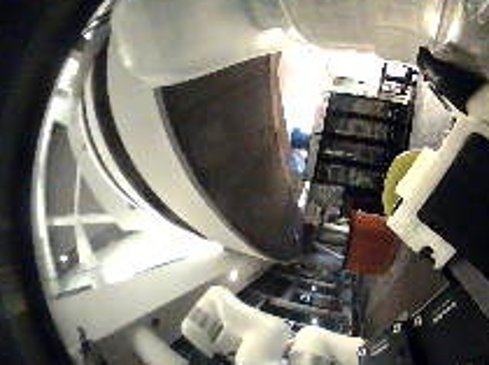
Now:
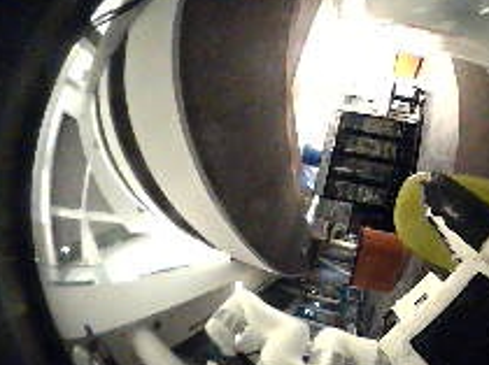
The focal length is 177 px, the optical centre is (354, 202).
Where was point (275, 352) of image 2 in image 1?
[251, 355]
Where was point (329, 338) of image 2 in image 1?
[309, 337]
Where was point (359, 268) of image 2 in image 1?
[353, 251]
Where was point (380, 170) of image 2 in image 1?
[371, 152]
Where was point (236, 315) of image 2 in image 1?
[210, 314]
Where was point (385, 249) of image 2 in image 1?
[377, 232]
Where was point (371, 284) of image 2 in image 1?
[365, 267]
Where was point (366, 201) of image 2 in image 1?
[358, 184]
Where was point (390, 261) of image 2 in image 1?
[382, 244]
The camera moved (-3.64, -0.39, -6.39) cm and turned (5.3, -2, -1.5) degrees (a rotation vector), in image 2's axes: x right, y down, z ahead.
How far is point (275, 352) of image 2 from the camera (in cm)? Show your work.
Same point in image 1: (251, 355)
Lens distortion: too large to triangulate
Depth by eye ≈ 29.0 cm
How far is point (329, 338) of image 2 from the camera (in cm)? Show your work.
Same point in image 1: (309, 337)
Lens distortion: too large to triangulate
Depth by eye ≈ 37.3 cm
